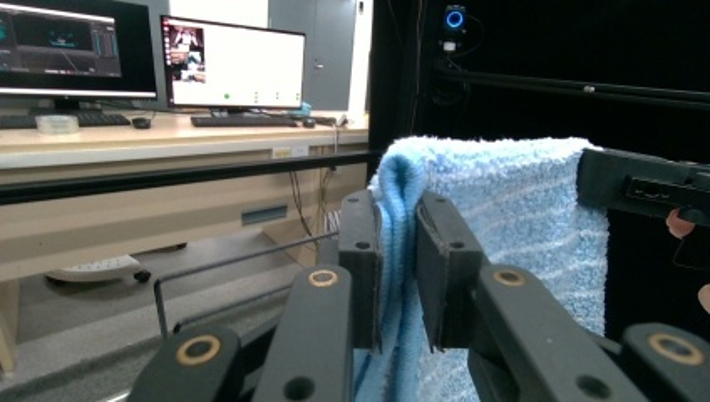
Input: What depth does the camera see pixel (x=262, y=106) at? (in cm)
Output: 173.5 cm
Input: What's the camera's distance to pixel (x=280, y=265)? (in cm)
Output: 190.9 cm
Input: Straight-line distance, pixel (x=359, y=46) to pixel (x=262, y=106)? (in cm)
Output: 359.2 cm
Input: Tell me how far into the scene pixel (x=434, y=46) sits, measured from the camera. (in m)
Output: 1.347 m
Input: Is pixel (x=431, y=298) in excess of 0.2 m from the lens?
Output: no
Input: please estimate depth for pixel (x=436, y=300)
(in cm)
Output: 7.8 cm
